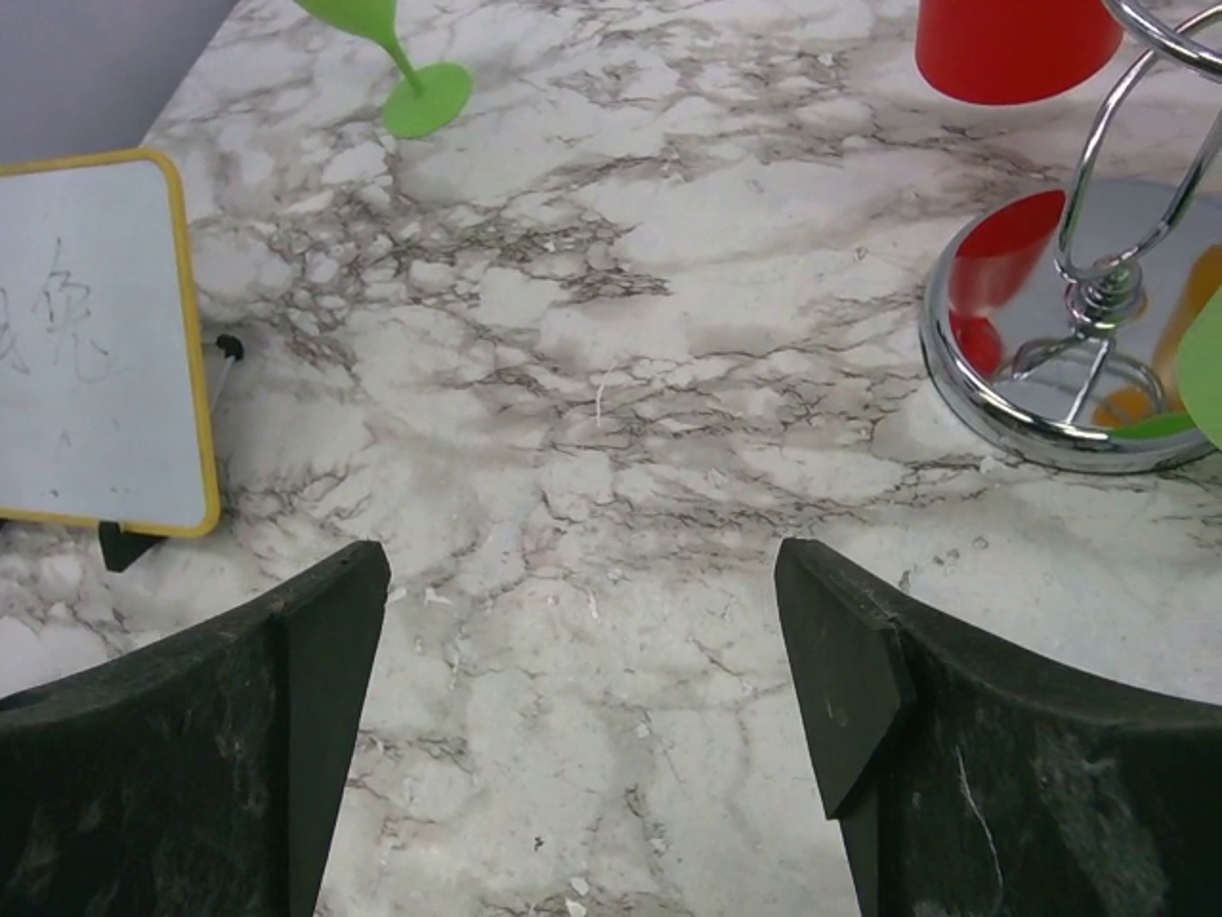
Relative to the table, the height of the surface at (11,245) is 11.8cm.
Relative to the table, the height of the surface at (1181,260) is 2.2cm.
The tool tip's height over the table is 20.4cm.
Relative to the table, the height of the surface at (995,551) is 0.0cm.
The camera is 33.9cm above the table.
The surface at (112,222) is 12.1cm above the table.
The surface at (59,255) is 11.3cm above the table.
